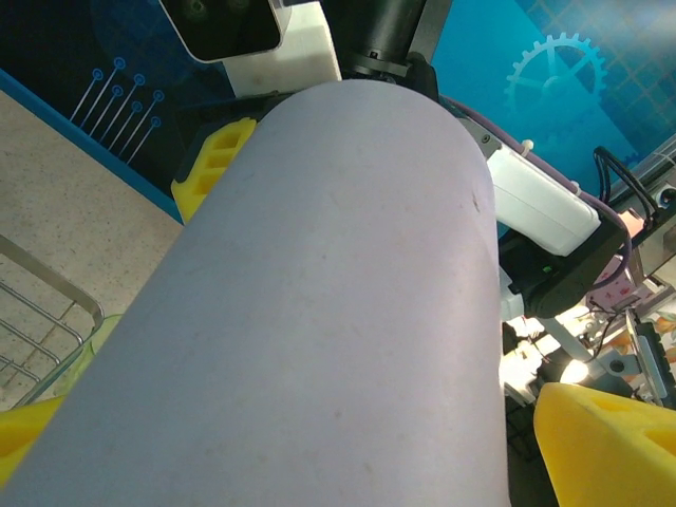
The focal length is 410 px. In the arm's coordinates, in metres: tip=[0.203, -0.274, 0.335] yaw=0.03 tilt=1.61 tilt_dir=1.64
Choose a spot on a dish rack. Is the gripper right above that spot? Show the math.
Dish rack: pixel (13, 252)
Spot straight below the gripper: below the picture
Offset right in the picture ≈ -0.154 m
Offset up in the picture ≈ 0.207 m
Picture right, in the arm's axes = (cos(yaw), sin(yaw)) = (cos(0.03), sin(0.03)) = (1.000, 0.030)
Picture up, in the arm's axes = (-sin(yaw), cos(yaw)) = (-0.030, 1.000)
Move = offset right × picture right + offset up × picture up = -0.154 × (1.000, 0.030) + 0.207 × (-0.030, 1.000) = (-0.160, 0.202) m
Target = tip + move = (0.203, -0.274) + (-0.160, 0.202) = (0.043, -0.072) m
Distance to move = √((-0.160)² + 0.202²) = 0.258 m
Lined up (within 0.02 m)? 0.258 ≥ 0.02, so no
